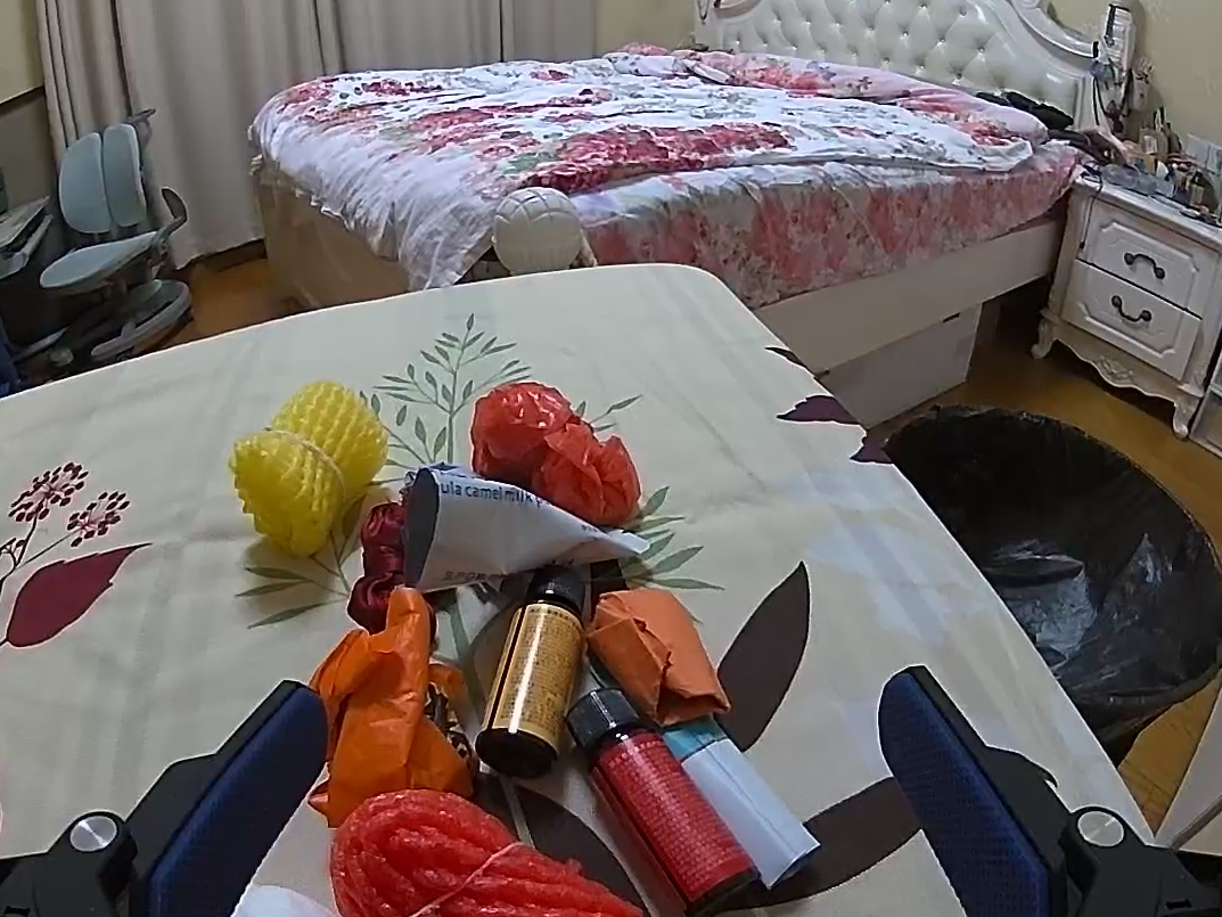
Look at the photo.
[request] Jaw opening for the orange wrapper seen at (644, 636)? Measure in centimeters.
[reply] 2.9 centimeters
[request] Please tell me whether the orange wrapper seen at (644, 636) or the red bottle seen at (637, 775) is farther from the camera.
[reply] the orange wrapper
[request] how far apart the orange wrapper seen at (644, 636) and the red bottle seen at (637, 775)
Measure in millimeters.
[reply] 46 millimeters
